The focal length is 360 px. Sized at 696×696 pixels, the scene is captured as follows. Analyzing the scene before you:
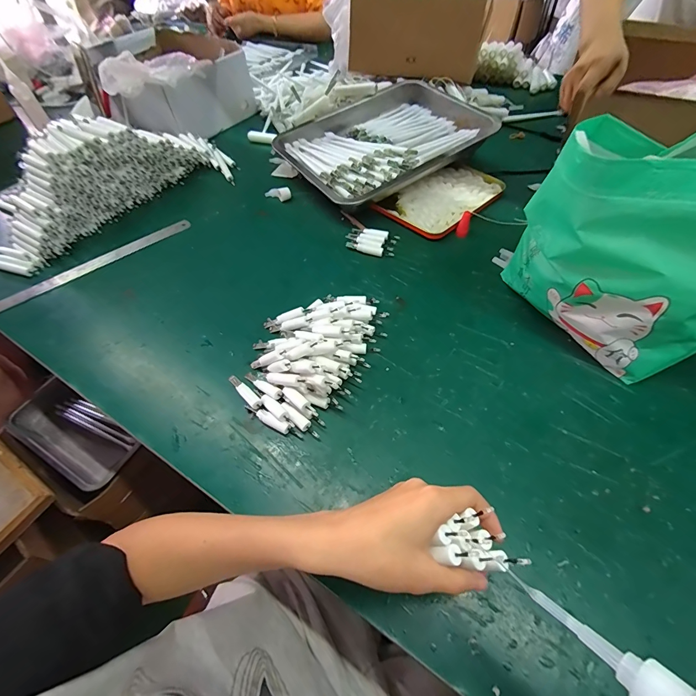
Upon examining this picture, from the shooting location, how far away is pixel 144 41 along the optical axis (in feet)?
3.08

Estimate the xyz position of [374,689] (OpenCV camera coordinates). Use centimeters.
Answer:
(3.3, 43.5, 45.4)

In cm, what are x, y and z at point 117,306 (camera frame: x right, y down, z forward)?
(-34.5, -6.1, 53.2)

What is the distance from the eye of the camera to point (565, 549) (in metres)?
0.32

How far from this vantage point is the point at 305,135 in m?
0.69

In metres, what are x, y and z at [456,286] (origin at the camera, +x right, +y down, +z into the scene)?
(0.156, -0.089, 0.512)

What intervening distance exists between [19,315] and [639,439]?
2.720 ft

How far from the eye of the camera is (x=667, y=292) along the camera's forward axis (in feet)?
1.06

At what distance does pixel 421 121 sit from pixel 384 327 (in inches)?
20.04

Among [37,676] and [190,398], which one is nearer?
[37,676]

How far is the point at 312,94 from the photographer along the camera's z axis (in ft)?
2.77

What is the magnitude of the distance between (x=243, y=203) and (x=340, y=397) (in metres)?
0.46

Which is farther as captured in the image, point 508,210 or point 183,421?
point 508,210

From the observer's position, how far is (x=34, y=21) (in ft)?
3.69

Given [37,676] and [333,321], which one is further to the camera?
[333,321]

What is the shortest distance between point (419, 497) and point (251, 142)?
836mm

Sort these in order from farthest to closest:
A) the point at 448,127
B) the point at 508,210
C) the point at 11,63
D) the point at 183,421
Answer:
the point at 11,63 > the point at 448,127 > the point at 508,210 > the point at 183,421

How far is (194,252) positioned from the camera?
1.935 ft

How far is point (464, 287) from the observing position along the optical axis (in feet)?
1.68

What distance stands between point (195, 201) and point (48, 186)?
21.8 cm

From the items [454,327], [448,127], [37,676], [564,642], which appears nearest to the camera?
[37,676]

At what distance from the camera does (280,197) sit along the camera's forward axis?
657 millimetres

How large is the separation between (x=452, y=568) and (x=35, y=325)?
2.049ft
